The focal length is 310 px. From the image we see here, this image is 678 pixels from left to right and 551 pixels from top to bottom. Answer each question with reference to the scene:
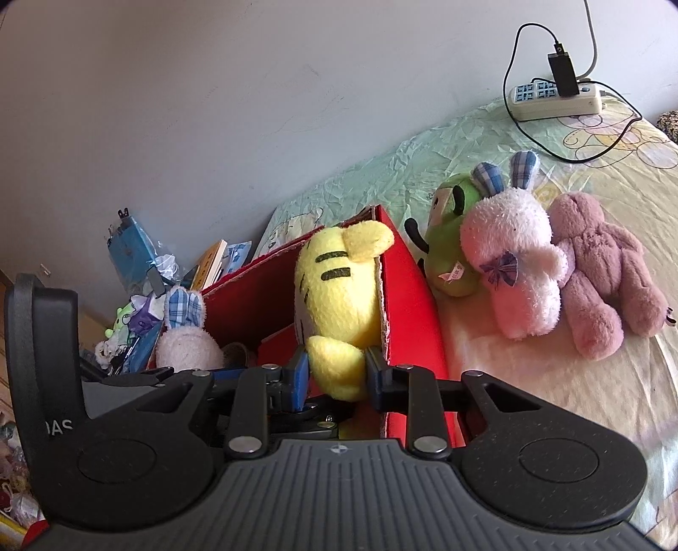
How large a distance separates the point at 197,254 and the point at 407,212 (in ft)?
2.354

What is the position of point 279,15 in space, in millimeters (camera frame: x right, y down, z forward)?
(-114, -483, 432)

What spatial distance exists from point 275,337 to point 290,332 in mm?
22

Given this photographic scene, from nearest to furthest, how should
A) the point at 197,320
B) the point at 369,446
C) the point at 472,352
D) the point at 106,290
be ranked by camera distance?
1. the point at 369,446
2. the point at 472,352
3. the point at 197,320
4. the point at 106,290

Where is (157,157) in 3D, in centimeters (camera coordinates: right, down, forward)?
(-47.2, -30.3, 67.8)

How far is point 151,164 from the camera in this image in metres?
0.693

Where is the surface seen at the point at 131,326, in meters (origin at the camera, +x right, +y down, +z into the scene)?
(-0.662, 0.162, 0.834)

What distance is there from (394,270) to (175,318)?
0.242m

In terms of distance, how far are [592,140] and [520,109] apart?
0.142 m

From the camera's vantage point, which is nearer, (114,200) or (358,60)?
(358,60)

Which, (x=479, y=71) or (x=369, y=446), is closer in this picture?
(x=369, y=446)

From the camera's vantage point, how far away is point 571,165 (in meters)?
0.303

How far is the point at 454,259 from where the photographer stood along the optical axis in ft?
0.875

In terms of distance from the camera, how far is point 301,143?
2.090ft

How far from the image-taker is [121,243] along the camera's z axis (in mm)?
857

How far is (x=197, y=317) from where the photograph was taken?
0.325m

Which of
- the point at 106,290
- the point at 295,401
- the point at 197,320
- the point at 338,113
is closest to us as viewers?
the point at 295,401

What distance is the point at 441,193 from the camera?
11.82 inches

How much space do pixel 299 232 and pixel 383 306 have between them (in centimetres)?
44.0

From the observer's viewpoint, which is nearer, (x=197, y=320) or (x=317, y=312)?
(x=317, y=312)

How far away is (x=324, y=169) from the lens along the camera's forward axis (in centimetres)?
67.8

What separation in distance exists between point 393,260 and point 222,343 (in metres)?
0.251

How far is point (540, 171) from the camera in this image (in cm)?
33.1
